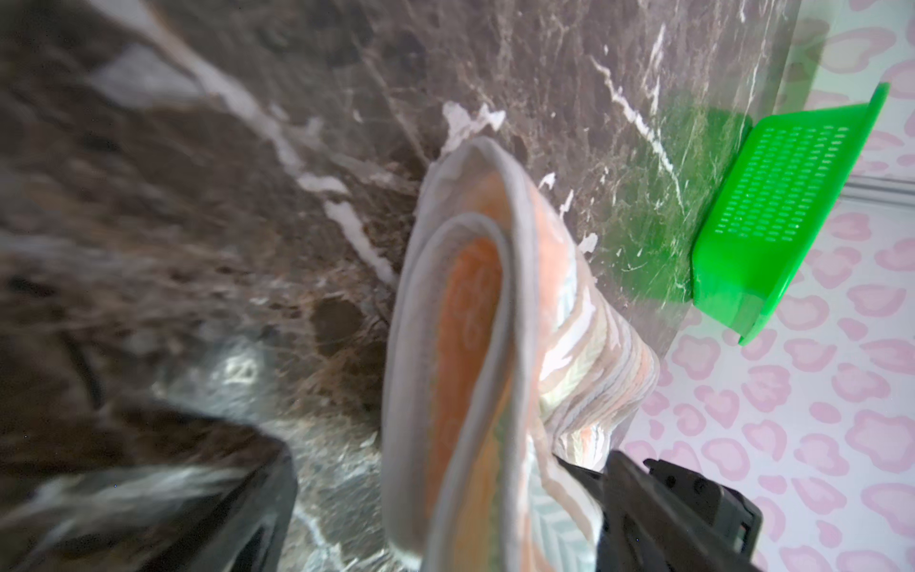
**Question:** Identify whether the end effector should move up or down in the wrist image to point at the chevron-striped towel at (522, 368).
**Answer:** Up.

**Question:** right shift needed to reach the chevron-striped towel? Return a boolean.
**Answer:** True

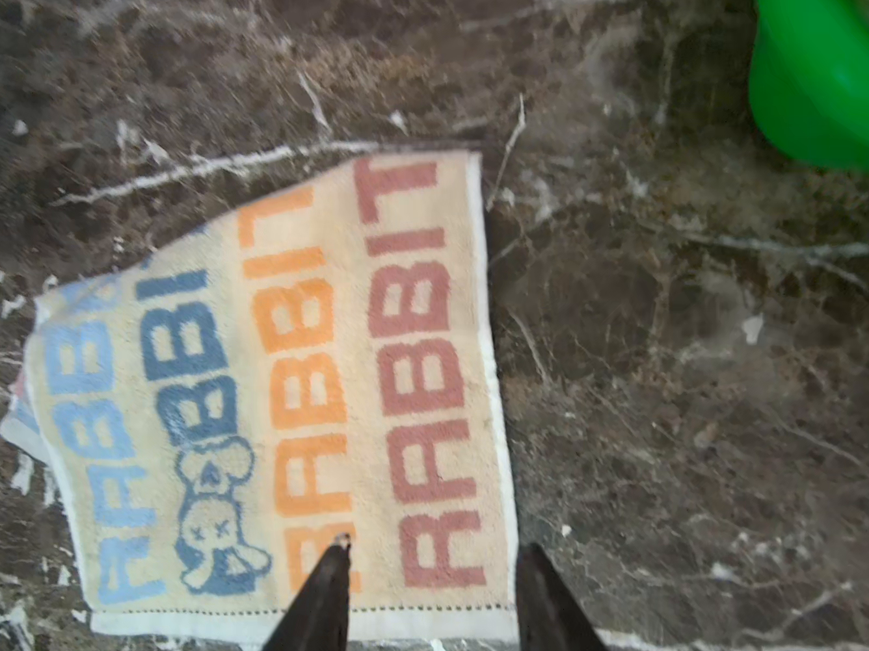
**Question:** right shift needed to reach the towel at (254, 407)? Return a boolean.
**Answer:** False

